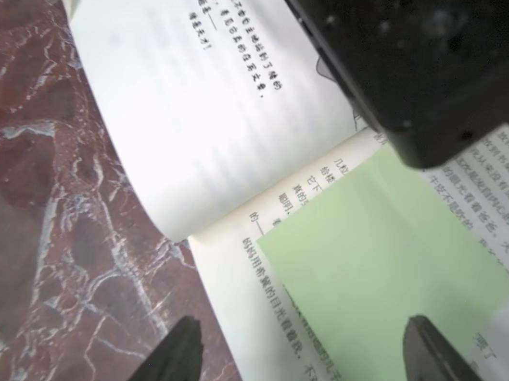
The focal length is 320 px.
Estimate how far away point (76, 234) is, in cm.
16.8
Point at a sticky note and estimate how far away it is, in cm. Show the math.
Location: (375, 257)
Endpoints: (322, 343), (470, 232)
Apparent size = sqrt((470 - 322)^2 + (343 - 232)^2) = 185 px
Actual size: about 7.9 cm
Depth = focal length * actual size / apparent size = 320 * 7.9 / 185 = 13.7 cm
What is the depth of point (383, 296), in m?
0.14
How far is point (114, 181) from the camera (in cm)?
17.5
